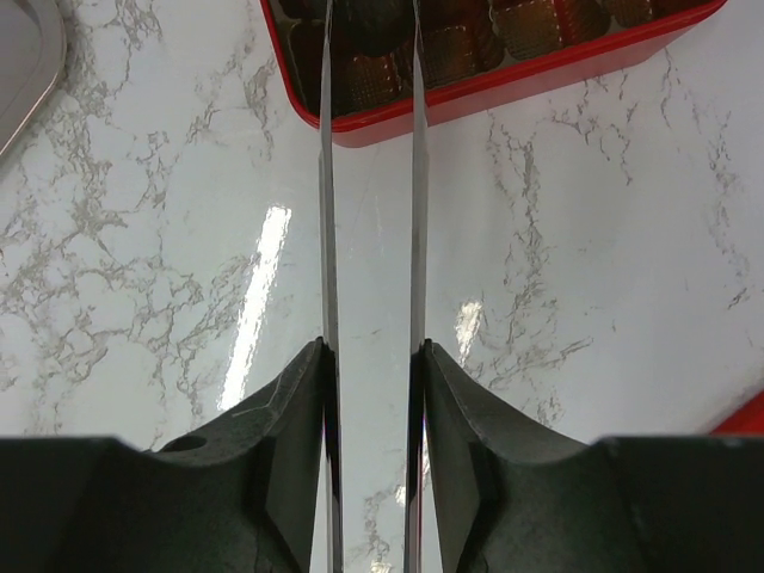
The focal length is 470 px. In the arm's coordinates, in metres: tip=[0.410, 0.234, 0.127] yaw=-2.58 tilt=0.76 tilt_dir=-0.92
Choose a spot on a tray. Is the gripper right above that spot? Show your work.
Tray: at (479, 47)
Spot straight below the gripper: (392, 301)
Offset right in the image ≈ 0.045 m
Offset up in the image ≈ 0.129 m
Image right, in the arm's axes = (cos(yaw), sin(yaw)) = (cos(-2.58), sin(-2.58)) = (-0.846, -0.533)
Image up, in the arm's axes = (-sin(yaw), cos(yaw)) = (0.533, -0.846)
Move = offset right × image right + offset up × image up = 0.045 × (-0.846, -0.533) + 0.129 × (0.533, -0.846) = (0.031, -0.133) m
Goal = tip + move = (0.410, 0.234) + (0.031, -0.133) = (0.441, 0.101) m
Length of the move = √(0.031² + (-0.133)²) = 0.137 m
Lined up (within 0.02 m)? 0.137 ≥ 0.02, so no
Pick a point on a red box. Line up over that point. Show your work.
Red box: at (616, 50)
Spot straight below the gripper: (392, 301)
Offset right in the image ≈ 0.095 m
Offset up in the image ≈ 0.112 m
Image right, in the arm's axes = (cos(yaw), sin(yaw)) = (cos(-2.58), sin(-2.58)) = (-0.846, -0.533)
Image up, in the arm's axes = (-sin(yaw), cos(yaw)) = (0.533, -0.846)
Move = offset right × image right + offset up × image up = 0.095 × (-0.846, -0.533) + 0.112 × (0.533, -0.846) = (-0.021, -0.145) m
Goal = tip + move = (0.410, 0.234) + (-0.021, -0.145) = (0.389, 0.089) m
Length of the move = √((-0.021)² + (-0.145)²) = 0.147 m
Lined up to begin with (within 0.02 m)? 0.147 ≥ 0.02, so no
